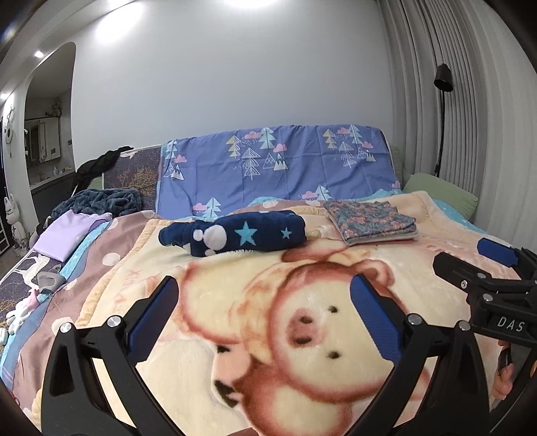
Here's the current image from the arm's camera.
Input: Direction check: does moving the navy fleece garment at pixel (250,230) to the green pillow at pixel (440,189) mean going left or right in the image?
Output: Right.
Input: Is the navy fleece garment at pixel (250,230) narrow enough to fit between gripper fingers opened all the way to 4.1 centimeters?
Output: No.
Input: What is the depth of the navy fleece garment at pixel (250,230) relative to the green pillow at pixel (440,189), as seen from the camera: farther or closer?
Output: Closer.
